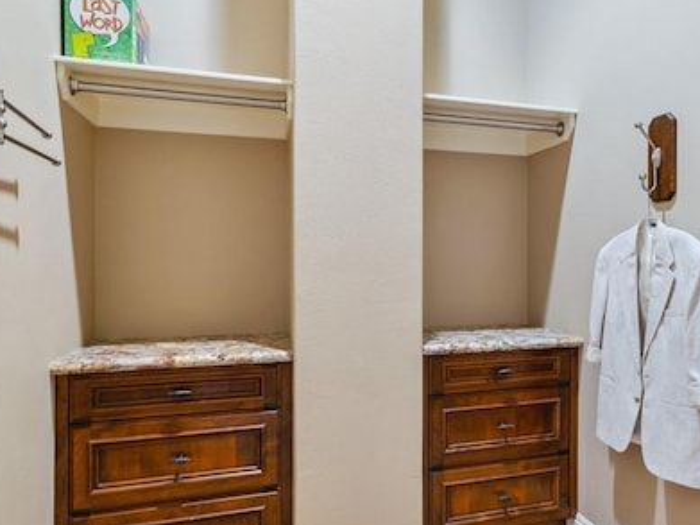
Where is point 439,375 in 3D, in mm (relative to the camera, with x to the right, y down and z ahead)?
(358, 437, 1936)

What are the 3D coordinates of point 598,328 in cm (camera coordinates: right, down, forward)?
(95, 25, 180)

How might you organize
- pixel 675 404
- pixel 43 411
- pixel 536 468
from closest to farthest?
pixel 675 404 → pixel 43 411 → pixel 536 468

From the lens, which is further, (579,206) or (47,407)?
(579,206)

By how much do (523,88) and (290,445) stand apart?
204 centimetres

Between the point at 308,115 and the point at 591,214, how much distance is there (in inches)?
46.3

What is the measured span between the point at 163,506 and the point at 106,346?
2.12 feet

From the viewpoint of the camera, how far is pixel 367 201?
1.82 m

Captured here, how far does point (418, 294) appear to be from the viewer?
6.12 ft

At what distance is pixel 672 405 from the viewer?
1.42 m

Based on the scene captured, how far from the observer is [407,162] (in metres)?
1.85

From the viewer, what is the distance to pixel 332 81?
180 centimetres

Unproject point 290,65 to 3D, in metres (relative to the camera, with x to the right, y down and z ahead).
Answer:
(-0.19, -0.70, 1.86)

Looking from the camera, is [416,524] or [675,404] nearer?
[675,404]

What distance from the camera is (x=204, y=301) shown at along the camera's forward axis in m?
2.35

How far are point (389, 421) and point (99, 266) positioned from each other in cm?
136

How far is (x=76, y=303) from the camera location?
2.01 meters

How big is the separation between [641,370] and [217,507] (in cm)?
152

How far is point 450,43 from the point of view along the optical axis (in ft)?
8.28

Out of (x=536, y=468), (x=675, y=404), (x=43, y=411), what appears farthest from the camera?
(x=536, y=468)

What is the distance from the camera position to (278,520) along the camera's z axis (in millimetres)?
1866

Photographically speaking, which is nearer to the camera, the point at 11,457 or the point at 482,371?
the point at 11,457

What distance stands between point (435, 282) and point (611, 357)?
955 mm
